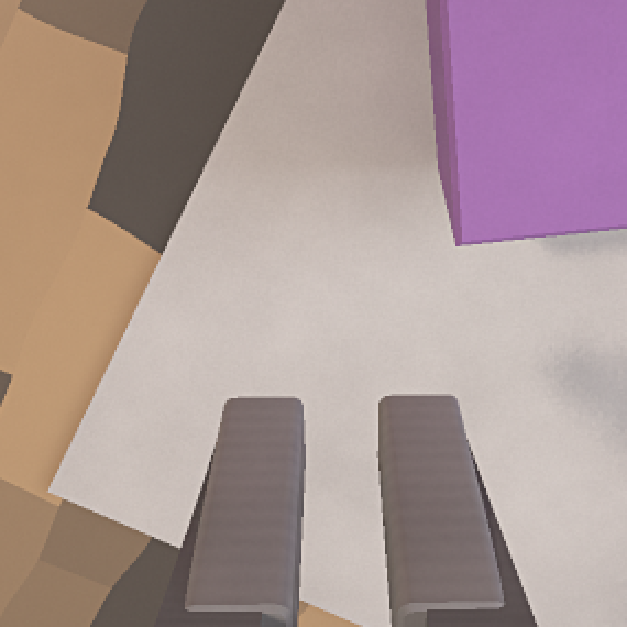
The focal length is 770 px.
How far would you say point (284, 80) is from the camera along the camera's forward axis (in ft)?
0.539

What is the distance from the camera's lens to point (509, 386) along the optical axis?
0.643ft

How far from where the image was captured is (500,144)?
0.399ft

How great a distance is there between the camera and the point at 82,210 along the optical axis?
18.4cm

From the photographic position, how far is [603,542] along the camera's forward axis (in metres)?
0.218

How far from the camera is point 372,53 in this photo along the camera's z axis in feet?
0.526

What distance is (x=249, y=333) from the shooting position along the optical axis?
0.194m

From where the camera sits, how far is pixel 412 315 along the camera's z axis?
0.189 m
